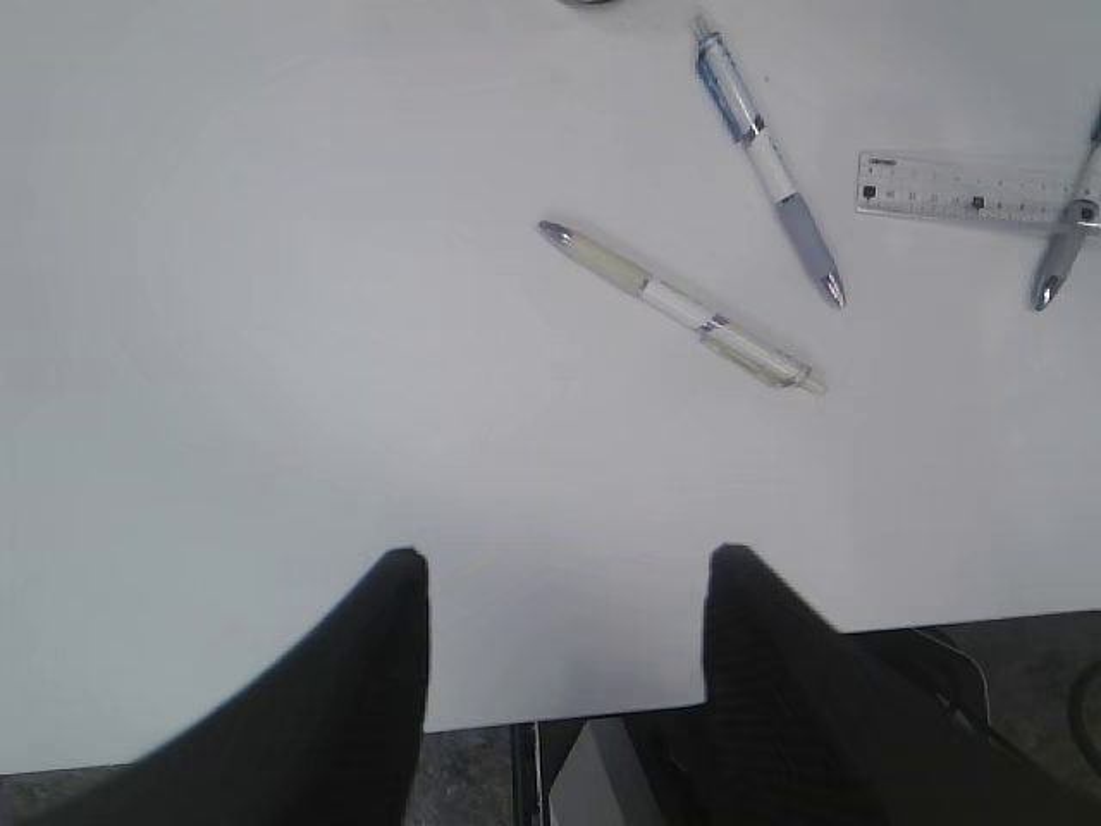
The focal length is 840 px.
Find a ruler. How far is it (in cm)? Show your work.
Pixel: (900, 184)
Endpoints: (857, 180), (1067, 201)
Apparent size = √((1067 − 857)² + (201 − 180)²) = 211 px
Physical size ≈ 10.1 cm
Distance = focal length × physical size / apparent size = 840 × 10.1 / 211 = 40.2 cm
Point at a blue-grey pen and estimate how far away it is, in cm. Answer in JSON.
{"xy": [716, 69], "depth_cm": 38.6}
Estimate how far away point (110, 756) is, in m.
0.348
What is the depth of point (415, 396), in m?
0.370
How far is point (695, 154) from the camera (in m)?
0.391
